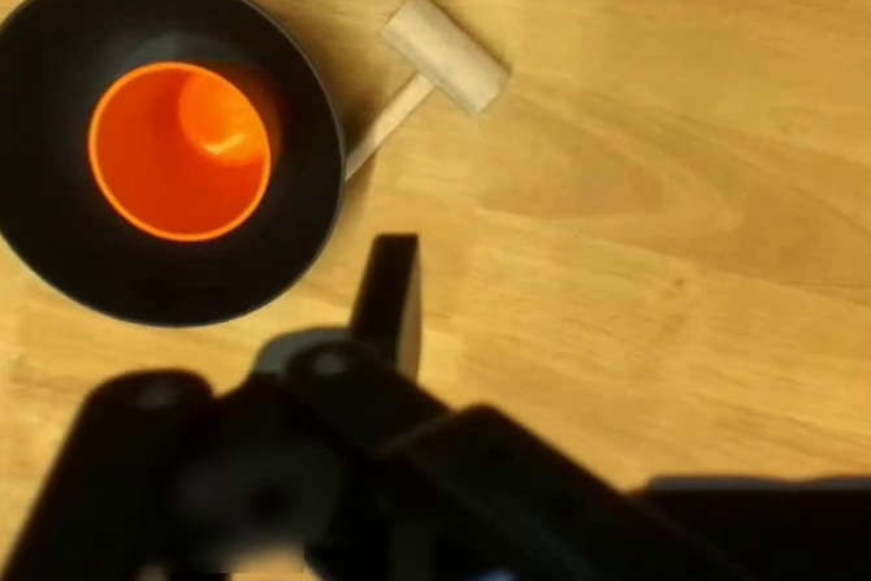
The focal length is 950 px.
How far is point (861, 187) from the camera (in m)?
0.499
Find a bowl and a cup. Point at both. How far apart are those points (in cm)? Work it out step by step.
Bowl: at (38, 190), depth ≈ 48.2 cm
Cup: at (181, 154), depth ≈ 48.4 cm
Difference across the image ≈ 7.3 cm
Depth difference = 48.4 - 48.2 = 0.2 cm
Straight-line distance = √(difference across the image² + depth difference²) = √(7.3² + 0.2²) = 7.3 cm
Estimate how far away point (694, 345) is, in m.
0.529
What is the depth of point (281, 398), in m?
0.112
